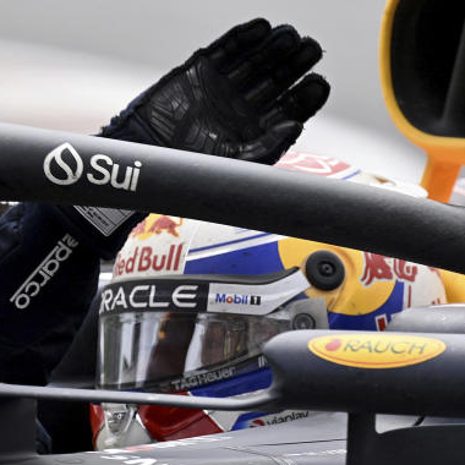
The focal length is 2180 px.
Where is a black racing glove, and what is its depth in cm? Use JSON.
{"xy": [231, 97], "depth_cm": 185.2}
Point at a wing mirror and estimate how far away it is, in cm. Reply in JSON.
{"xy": [349, 389], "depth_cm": 139.1}
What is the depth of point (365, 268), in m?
2.230
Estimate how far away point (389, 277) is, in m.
2.238
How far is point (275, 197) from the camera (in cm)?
157.8
